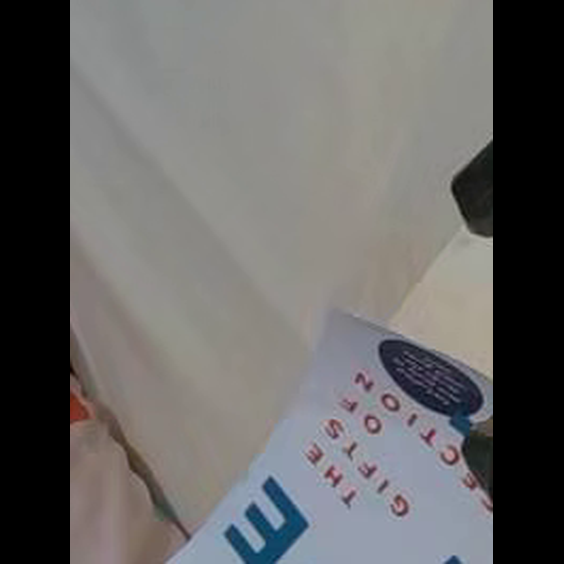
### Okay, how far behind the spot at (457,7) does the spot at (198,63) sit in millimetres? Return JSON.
{"answer_mm": 116}

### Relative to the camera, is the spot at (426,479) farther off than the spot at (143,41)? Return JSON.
{"answer": false}

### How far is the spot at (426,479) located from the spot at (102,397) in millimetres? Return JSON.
{"answer_mm": 245}

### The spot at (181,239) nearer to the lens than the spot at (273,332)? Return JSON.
{"answer": false}

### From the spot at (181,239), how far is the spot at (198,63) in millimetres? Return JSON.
{"answer_mm": 78}

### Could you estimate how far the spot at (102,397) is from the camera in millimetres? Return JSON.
{"answer_mm": 466}

